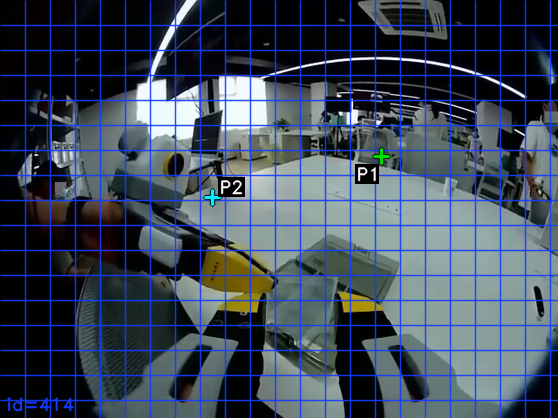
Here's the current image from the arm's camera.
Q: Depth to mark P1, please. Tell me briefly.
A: The depth is 2.013 m.
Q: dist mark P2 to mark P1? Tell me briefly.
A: Just about 2.030 m.
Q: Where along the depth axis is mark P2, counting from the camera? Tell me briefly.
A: Around 0.680 m.
